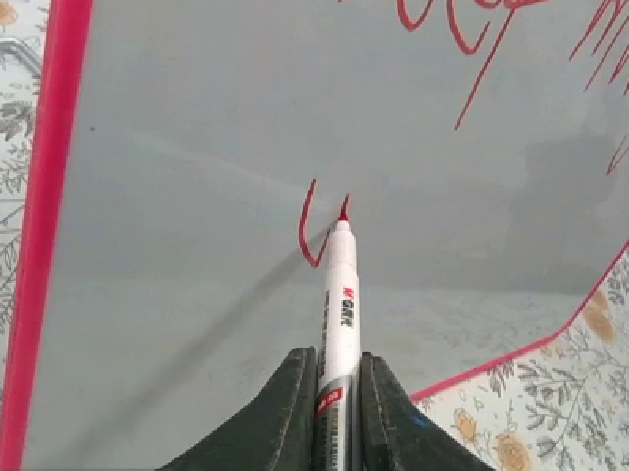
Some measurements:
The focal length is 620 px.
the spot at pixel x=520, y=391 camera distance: 16.1 in
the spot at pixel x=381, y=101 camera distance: 7.5 in
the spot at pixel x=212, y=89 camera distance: 5.8 in
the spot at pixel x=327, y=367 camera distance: 5.2 in
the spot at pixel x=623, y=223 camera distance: 16.2 in
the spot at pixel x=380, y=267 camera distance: 9.8 in
